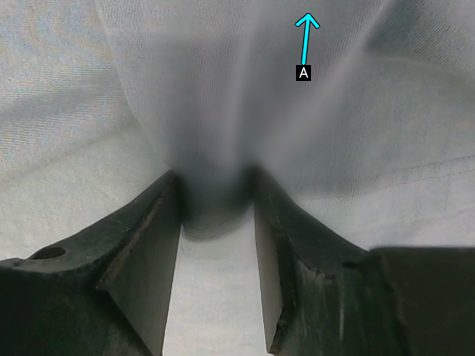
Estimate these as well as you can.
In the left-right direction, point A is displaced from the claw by 30 millimeters right.
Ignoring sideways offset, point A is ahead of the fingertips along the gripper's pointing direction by 31 millimeters.
